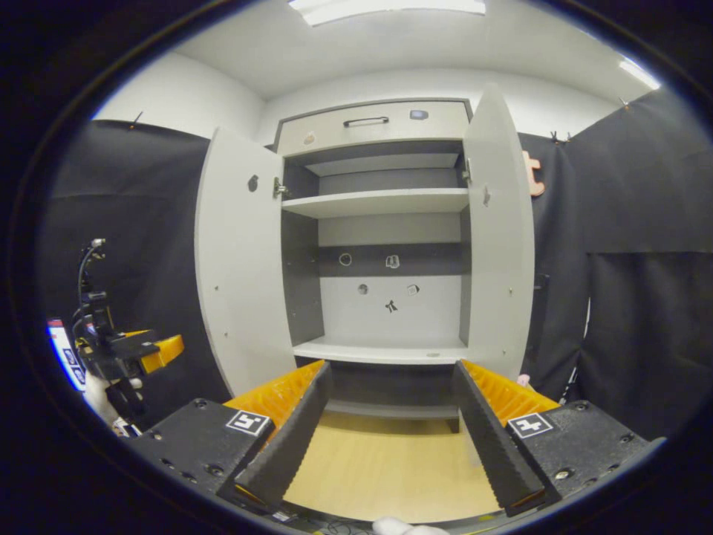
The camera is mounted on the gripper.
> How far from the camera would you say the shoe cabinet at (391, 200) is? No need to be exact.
23 inches, roughly.
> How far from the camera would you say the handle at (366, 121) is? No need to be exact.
20 inches, roughly.
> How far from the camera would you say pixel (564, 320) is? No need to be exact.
31 inches, roughly.
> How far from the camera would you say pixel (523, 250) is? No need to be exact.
9 inches, roughly.
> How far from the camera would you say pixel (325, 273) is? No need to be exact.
35 inches, roughly.
